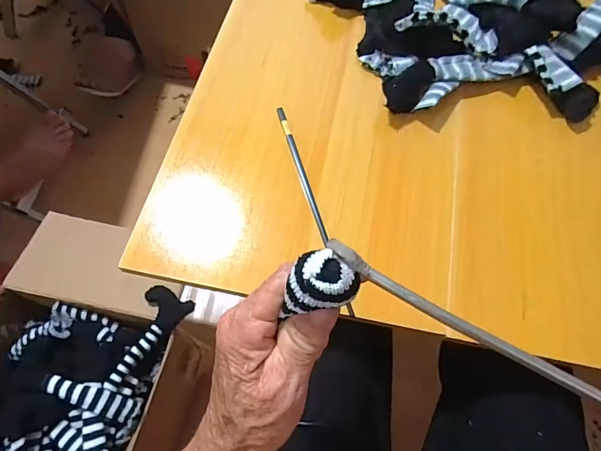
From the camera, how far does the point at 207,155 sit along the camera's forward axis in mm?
427

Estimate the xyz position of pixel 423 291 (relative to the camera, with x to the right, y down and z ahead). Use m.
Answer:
(0.109, 0.058, 0.361)

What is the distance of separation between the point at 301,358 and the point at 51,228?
63.5cm

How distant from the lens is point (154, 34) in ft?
3.49

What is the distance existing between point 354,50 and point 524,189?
0.814ft

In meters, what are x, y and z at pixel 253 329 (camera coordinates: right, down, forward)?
(-0.024, 0.054, 0.210)

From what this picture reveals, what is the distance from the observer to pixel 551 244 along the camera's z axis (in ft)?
1.25

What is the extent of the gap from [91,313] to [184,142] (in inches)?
14.36

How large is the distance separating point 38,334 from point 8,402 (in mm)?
86

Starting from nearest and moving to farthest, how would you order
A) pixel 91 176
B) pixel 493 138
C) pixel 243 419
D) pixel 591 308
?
pixel 243 419
pixel 591 308
pixel 493 138
pixel 91 176

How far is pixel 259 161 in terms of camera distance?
1.390 feet

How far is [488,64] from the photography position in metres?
0.45

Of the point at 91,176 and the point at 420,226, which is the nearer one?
the point at 420,226

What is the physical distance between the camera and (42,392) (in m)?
0.51

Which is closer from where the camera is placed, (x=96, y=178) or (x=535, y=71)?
(x=535, y=71)

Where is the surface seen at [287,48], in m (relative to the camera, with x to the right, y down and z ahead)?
(-0.016, -0.216, 0.497)

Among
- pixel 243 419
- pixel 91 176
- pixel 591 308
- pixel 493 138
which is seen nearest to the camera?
pixel 243 419

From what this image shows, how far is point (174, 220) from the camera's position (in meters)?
0.39

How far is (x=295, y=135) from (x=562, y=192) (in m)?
0.28

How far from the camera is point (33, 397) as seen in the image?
51.2cm

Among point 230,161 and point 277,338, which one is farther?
point 230,161

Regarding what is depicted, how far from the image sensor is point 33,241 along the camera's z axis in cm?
66.9

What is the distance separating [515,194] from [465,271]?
0.10 meters
